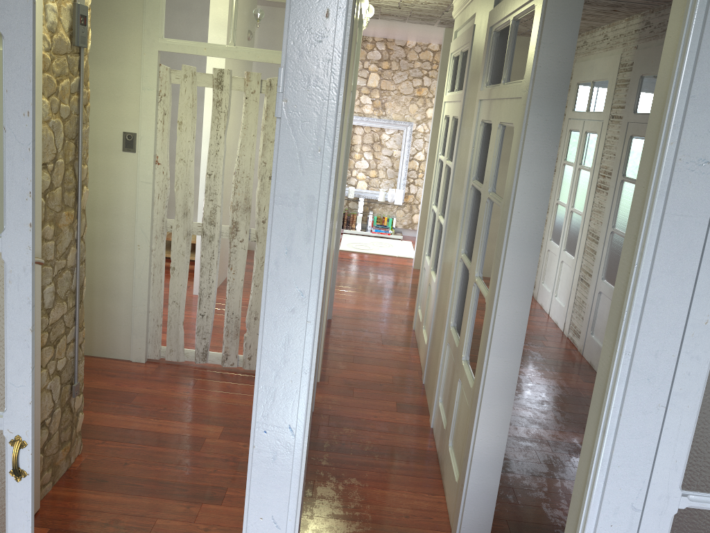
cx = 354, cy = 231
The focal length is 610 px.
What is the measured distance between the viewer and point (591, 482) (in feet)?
4.74

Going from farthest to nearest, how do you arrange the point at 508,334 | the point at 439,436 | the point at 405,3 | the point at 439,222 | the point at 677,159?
1. the point at 405,3
2. the point at 439,222
3. the point at 439,436
4. the point at 508,334
5. the point at 677,159

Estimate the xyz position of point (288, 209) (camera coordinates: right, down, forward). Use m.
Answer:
(-0.14, -0.05, 1.30)

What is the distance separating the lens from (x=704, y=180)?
49.8 inches

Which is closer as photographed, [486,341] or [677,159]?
[677,159]

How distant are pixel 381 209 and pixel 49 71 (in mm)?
7486

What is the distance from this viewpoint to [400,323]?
5830 millimetres

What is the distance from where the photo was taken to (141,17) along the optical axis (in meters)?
3.96

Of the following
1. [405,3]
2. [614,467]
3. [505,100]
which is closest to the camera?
[614,467]

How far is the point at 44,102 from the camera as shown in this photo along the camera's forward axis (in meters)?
2.52

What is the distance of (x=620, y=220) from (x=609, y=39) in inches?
72.6

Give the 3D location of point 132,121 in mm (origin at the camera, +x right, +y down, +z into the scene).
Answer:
(-1484, -736, 4100)

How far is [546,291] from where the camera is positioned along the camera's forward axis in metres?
6.76

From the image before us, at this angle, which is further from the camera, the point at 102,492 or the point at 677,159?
the point at 102,492

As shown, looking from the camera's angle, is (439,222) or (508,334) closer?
(508,334)

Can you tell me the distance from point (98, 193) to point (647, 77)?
425 centimetres

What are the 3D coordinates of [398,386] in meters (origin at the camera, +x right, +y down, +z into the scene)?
(0.32, 1.13, 4.51)

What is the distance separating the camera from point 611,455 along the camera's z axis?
1402 mm

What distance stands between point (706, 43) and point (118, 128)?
12.2 ft

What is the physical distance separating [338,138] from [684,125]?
2.31ft

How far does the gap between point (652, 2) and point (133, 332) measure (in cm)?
460

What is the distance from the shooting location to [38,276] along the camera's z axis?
8.47 ft

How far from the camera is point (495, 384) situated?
265cm
